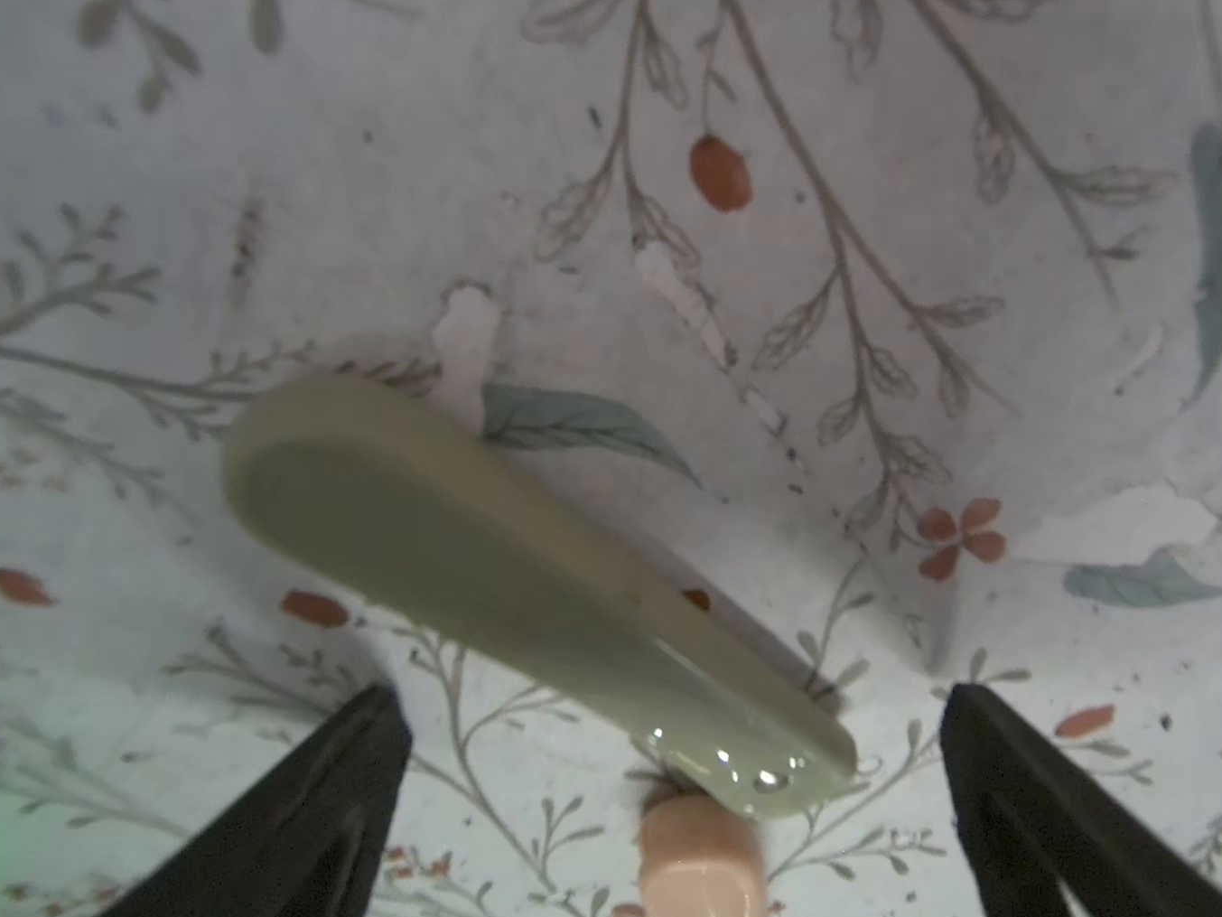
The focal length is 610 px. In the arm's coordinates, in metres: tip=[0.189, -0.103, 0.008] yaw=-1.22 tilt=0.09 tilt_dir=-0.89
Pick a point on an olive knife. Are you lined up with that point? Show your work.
Olive knife: at (518, 573)
Where the gripper would land: (687, 720)
Gap right in the picture ≈ -0.021 m
Gap up in the picture ≈ 0.033 m
Picture right, in the arm's axes = (cos(yaw), sin(yaw)) = (cos(-1.22), sin(-1.22)) = (0.344, -0.939)
Picture up, in the arm's axes = (-sin(yaw), cos(yaw)) = (0.939, 0.344)
Move = gap right · picture right + gap up · picture up = -0.021 · (0.344, -0.939) + 0.033 · (0.939, 0.344) = (0.024, 0.031) m
Goal = tip + move = (0.189, -0.103) + (0.024, 0.031) = (0.213, -0.072) m
Distance to move = √(0.024² + 0.031²) = 0.039 m
Lined up (within 0.02 m)? 0.039 ≥ 0.02, so no
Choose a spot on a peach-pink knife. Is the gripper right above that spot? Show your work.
Peach-pink knife: at (704, 862)
Where the gripper would land: (687, 720)
Gap right in the picture ≈ 0.002 m
Gap up in the picture ≈ -0.026 m
Picture right, in the arm's axes = (cos(yaw), sin(yaw)) = (cos(-1.22), sin(-1.22)) = (0.344, -0.939)
Picture up, in the arm's axes = (-sin(yaw), cos(yaw)) = (0.939, 0.344)
Move = gap right · picture right + gap up · picture up = 0.002 · (0.344, -0.939) + (-0.026) · (0.939, 0.344) = (-0.024, -0.011) m
Goal = tip + move = (0.189, -0.103) + (-0.024, -0.011) = (0.165, -0.114) m
Distance to move = √((-0.024)² + (-0.011)²) = 0.026 m
Lined up (within 0.02 m)? 0.026 ≥ 0.02, so no
